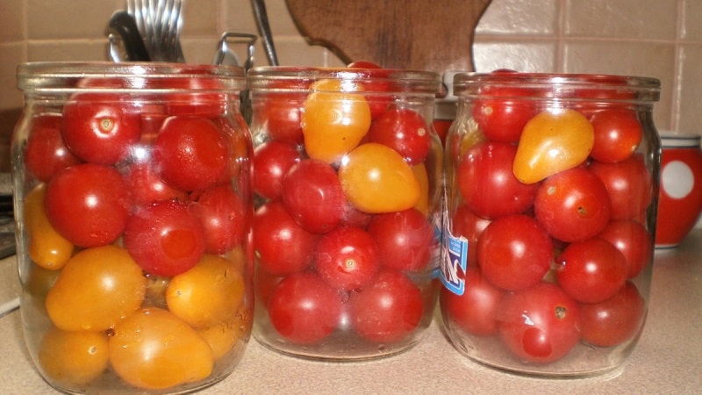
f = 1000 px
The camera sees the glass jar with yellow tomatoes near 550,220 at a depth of 40.9 cm.
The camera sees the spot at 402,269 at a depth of 43.9 cm.
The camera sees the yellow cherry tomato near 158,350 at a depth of 37.6 cm.
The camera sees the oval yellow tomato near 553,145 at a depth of 40.3 cm.
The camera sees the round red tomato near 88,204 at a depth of 37.5 cm.
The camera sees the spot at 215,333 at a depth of 39.8 cm.
